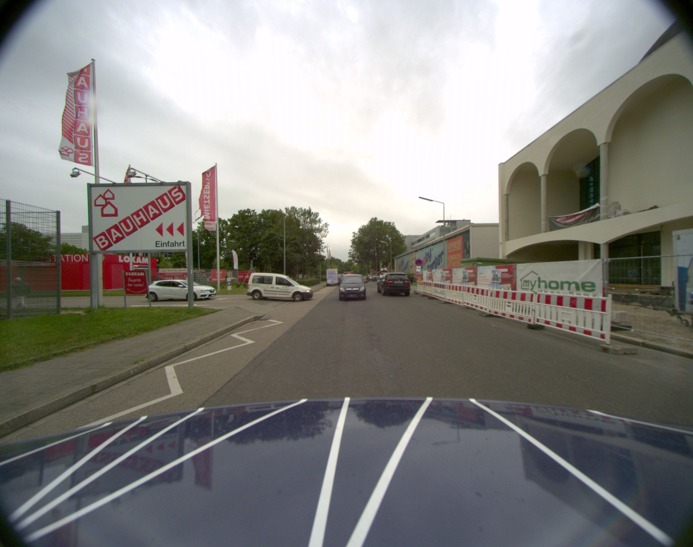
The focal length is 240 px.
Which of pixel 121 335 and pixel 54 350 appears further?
pixel 121 335

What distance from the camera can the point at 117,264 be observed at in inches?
961

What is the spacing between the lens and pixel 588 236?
14.6 metres

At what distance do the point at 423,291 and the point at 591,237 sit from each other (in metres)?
10.1

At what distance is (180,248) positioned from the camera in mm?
10183

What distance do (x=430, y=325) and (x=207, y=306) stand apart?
12.4 meters

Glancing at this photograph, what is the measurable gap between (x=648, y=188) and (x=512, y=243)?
29.1ft

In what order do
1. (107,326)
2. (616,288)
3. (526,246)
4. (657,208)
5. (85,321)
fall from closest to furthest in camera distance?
(107,326)
(85,321)
(657,208)
(616,288)
(526,246)

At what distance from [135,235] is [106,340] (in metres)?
5.83

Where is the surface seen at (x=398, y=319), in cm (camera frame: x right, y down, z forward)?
(186, 160, 900)

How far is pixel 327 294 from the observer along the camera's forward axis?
21367mm

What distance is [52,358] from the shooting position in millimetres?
5030

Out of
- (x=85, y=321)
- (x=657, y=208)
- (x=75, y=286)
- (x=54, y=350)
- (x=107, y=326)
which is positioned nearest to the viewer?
(x=54, y=350)

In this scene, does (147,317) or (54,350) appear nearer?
(54,350)

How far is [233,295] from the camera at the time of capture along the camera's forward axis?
21260 mm

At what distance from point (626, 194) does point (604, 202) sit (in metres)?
2.30

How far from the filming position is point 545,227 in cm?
1793

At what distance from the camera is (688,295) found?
601 cm

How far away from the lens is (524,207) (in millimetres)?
22249

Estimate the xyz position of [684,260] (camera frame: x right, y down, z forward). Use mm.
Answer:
(8379, -385, 6064)

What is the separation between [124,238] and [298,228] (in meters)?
56.6

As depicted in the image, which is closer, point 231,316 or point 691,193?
point 231,316

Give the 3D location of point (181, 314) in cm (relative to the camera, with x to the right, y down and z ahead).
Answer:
(-675, 155, 989)
